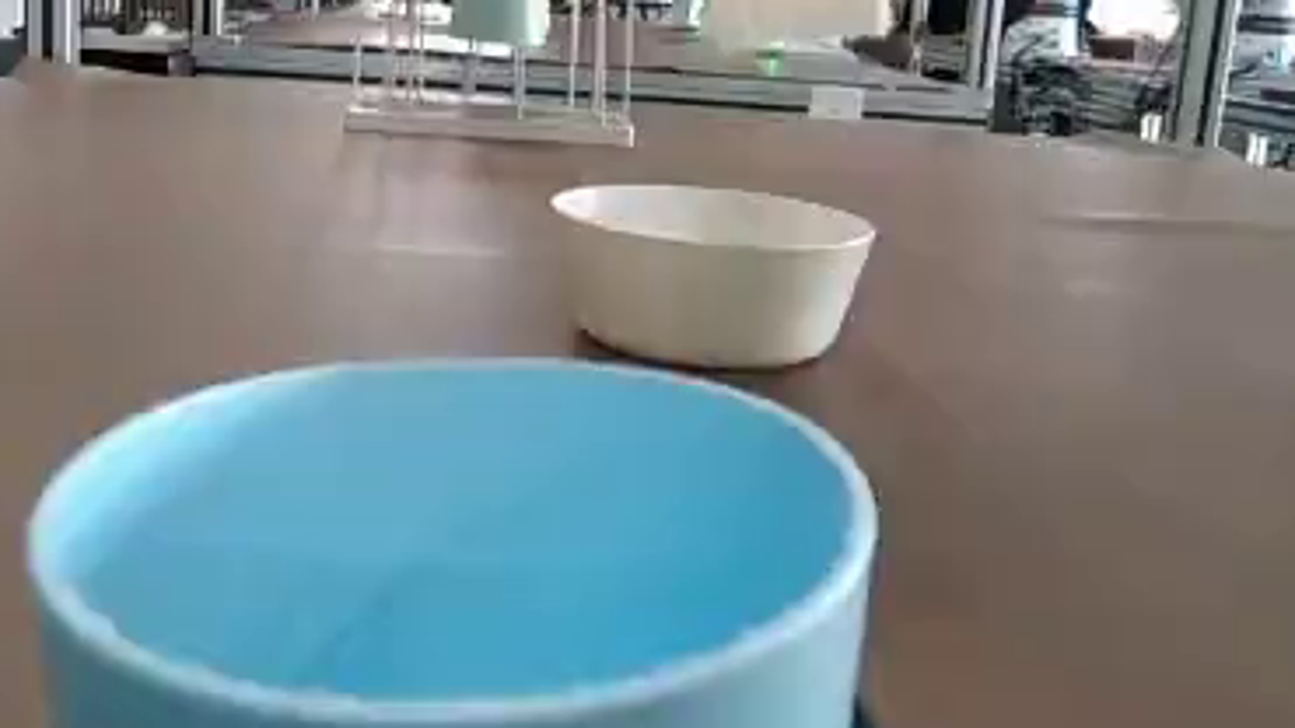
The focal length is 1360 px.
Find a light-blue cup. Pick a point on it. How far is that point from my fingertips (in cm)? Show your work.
Where the fingertips would meet: at (494, 677), depth ≈ 15.6 cm
Light-blue cup: at (456, 663), depth ≈ 14.9 cm
Forward = object depth - fingertip depth = 14.9 - 15.6 = -0.7 cm
Right of the fingertips ≈ -0.4 cm
Down from the fingertips ≈ -0.4 cm
Total distance = sqrt(forward^2 + right^2 + down^2) = sqrt((-0.7)^2 + (-0.4)^2 + (-0.4)^2) = 0.9 cm
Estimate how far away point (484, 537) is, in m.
0.149
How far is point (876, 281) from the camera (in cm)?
62.7
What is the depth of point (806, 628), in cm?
9.3
